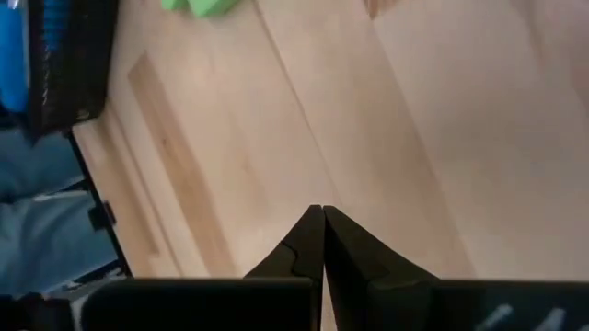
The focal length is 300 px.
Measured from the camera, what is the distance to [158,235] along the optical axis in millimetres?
242

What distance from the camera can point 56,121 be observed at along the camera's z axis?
0.223 metres

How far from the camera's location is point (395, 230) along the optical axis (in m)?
0.122

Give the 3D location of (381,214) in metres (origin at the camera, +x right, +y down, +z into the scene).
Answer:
(0.036, 0.020, 0.124)

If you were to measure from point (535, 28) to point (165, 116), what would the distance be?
193mm

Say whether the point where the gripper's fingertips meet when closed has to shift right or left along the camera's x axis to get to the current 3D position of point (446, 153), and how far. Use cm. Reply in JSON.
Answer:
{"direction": "right", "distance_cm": 4.3}

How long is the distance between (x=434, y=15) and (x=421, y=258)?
3.51 inches

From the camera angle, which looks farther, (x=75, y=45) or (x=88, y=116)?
(x=88, y=116)

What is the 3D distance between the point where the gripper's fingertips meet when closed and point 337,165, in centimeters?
3.0

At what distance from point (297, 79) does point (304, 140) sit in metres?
0.027

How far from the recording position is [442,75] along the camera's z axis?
10.0 centimetres

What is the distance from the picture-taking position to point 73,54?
202 mm

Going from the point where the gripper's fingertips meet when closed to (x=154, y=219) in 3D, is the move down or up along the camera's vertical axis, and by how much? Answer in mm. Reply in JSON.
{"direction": "down", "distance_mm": 24}

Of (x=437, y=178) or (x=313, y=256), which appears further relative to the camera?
(x=437, y=178)

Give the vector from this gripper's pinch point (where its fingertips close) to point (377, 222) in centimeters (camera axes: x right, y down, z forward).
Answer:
(2.4, 0.5, 1.7)

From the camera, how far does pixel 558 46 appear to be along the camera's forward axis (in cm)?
8.2

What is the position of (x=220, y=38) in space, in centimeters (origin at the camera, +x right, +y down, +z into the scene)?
(-3.8, -6.6, 15.4)

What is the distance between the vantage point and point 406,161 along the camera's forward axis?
0.371 ft

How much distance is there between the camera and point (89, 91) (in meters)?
0.227

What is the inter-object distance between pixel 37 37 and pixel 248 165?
15.7 centimetres

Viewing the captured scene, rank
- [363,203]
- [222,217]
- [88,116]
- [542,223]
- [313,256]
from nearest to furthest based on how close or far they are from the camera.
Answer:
[313,256]
[542,223]
[363,203]
[222,217]
[88,116]

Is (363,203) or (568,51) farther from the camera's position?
(363,203)

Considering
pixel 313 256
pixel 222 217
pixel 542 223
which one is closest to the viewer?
pixel 313 256

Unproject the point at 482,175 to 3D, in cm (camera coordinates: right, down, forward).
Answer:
(6.3, 0.3, 9.9)

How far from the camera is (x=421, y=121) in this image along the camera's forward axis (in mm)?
107

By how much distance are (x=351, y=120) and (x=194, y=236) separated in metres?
0.146

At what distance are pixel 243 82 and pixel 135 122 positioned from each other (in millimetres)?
118
